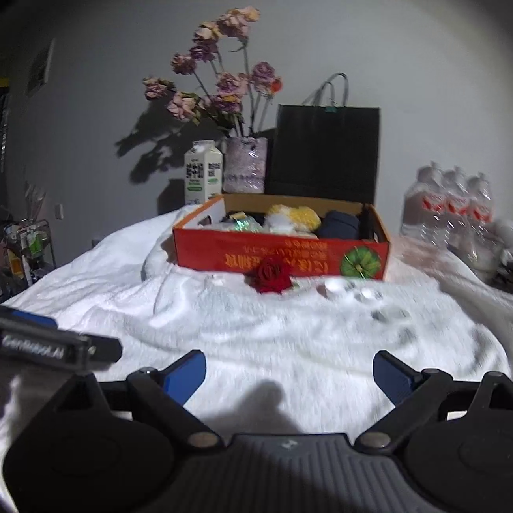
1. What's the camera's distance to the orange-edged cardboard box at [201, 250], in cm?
It's roughly 43.0 centimetres from the lens.
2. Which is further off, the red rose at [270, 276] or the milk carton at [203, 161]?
The milk carton is more distant.
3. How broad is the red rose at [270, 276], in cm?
Approximately 4.9 centimetres.
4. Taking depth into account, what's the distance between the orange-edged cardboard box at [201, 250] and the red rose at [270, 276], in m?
Looks like 0.123 metres.
